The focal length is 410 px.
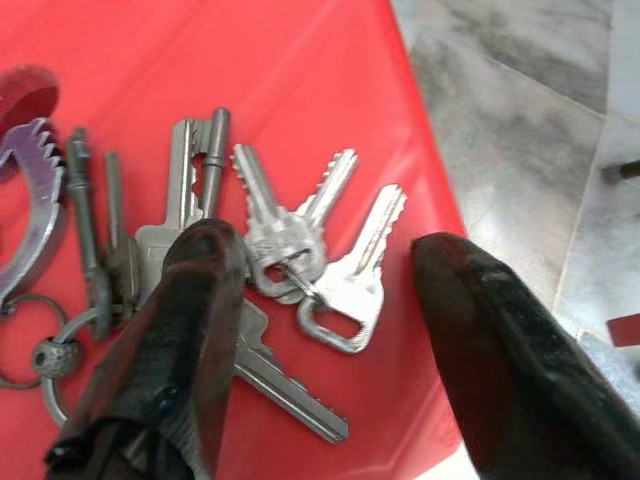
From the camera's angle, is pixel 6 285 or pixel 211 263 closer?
pixel 211 263

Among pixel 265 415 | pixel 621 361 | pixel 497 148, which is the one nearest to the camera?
pixel 265 415

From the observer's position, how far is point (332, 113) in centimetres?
12.1

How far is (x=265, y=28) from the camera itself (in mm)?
132

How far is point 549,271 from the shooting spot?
1.774 feet

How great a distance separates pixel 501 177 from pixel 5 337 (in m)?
0.596

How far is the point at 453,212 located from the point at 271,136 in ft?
0.217

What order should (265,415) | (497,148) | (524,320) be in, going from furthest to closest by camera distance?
1. (497,148)
2. (265,415)
3. (524,320)

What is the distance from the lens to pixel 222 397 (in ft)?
0.232

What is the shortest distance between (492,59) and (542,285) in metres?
0.358

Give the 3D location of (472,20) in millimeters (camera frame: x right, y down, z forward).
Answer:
(248, -349, 655)

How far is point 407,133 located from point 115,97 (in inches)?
3.67

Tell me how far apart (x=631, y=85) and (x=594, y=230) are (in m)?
0.246

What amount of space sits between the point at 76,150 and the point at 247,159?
0.047 m

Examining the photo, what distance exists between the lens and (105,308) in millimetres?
94

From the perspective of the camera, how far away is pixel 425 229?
0.117m

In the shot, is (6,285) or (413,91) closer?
(6,285)

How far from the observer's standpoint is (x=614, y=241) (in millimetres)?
549

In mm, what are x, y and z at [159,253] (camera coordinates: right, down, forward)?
(-41, 5, 103)

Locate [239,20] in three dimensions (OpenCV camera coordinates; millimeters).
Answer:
(-27, -71, 134)

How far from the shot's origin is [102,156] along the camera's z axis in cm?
12.0

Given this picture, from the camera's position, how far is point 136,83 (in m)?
0.130

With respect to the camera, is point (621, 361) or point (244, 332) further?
point (621, 361)
